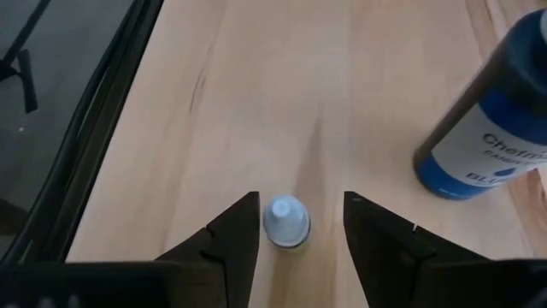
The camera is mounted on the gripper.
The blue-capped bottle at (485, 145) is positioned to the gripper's right.
